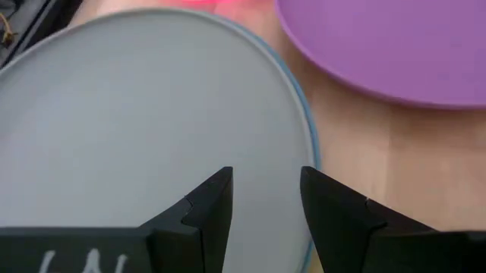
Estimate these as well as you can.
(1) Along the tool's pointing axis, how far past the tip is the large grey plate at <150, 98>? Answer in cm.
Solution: Around 7.2 cm to go.
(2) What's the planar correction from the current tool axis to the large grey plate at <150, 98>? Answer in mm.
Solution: It's 76 mm left and 24 mm up.
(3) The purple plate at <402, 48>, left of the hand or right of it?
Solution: I'm going with right.
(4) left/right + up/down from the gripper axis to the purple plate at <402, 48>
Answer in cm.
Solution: It's 9.4 cm right and 5.7 cm up in the gripper's frame.
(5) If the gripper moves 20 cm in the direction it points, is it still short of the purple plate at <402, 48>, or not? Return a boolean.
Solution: false
